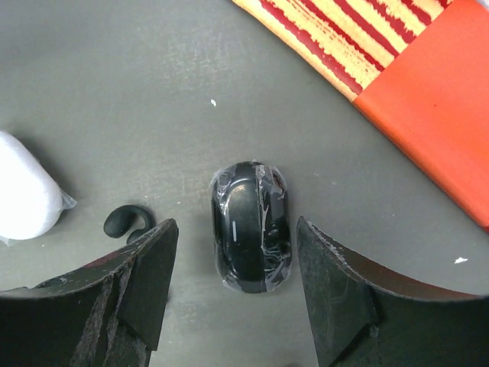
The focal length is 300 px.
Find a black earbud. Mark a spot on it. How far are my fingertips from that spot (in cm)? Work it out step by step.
Where the fingertips would meet: at (236, 226), depth ≈ 14.9 cm
Black earbud: at (119, 221), depth ≈ 16.3 cm
Ahead = object depth − fingertip depth = 16.3 − 14.9 = 1.4 cm
Right of the fingertips ≈ -6.4 cm
Down from the fingertips ≈ -0.1 cm
Distance = √(ahead² + right² + down²) = √(1.4² + (-6.4)² + (-0.1)²) = 6.6 cm
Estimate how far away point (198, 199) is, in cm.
17.1
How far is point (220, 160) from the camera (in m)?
0.170
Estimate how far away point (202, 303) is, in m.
0.171
